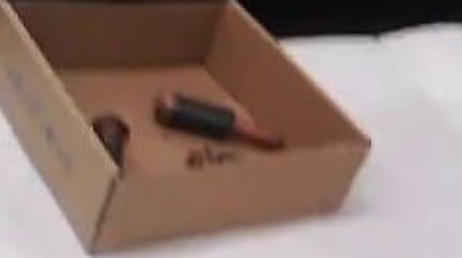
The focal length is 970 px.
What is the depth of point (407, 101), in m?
0.644
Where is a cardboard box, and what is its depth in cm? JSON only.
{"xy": [81, 64], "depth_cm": 55.0}
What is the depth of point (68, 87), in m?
0.533
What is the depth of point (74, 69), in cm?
54.8
